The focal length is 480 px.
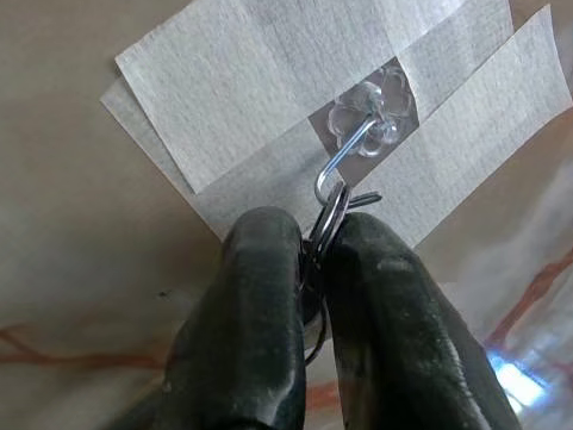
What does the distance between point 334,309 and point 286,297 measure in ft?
0.11

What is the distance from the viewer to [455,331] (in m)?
0.07

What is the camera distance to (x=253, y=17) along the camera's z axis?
0.10m

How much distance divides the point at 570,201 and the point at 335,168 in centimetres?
9.8

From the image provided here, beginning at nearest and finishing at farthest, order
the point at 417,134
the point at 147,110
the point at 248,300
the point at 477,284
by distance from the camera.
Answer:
the point at 248,300 → the point at 147,110 → the point at 417,134 → the point at 477,284

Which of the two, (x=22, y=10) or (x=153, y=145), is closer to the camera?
(x=22, y=10)

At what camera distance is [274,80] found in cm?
10.4

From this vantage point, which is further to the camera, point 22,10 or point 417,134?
point 417,134

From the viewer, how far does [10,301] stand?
100mm

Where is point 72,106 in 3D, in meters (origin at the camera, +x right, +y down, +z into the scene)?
(-0.041, -0.021, 0.089)

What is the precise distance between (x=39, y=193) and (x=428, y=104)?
0.09 metres

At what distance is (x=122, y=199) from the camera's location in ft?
0.33

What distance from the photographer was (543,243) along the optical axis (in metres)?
0.17

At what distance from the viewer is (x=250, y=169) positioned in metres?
0.11

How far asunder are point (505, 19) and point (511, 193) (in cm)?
5.5

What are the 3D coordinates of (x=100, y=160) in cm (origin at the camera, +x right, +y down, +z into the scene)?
(-3.8, -1.1, 9.6)

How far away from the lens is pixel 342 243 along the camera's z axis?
10.4 centimetres
